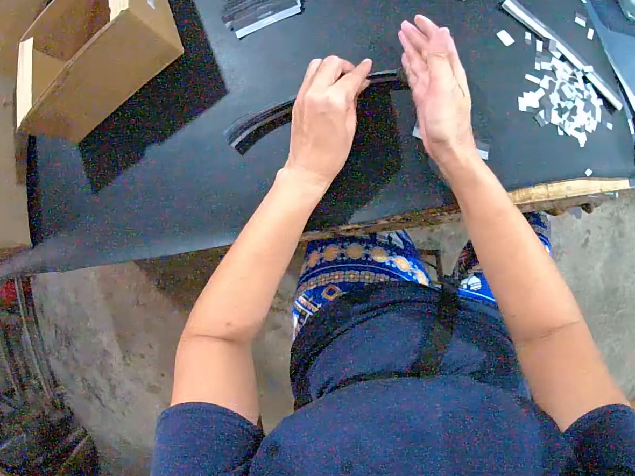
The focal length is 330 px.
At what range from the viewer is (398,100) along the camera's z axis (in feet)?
1.059

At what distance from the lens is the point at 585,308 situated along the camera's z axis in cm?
94.2

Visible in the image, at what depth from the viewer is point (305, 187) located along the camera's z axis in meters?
0.302

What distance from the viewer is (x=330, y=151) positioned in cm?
29.5

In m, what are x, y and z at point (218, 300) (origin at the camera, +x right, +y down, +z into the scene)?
(-0.098, 0.062, 0.312)

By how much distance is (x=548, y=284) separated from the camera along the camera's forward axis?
0.813ft

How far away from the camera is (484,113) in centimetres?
30.6

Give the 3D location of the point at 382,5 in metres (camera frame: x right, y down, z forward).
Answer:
(0.074, -0.279, 0.318)

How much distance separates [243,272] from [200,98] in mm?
228

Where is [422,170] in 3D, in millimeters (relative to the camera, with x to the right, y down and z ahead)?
(110, -71, 330)

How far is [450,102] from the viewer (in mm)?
232

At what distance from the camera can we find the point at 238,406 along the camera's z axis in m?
0.242

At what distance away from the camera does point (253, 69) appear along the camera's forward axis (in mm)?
355
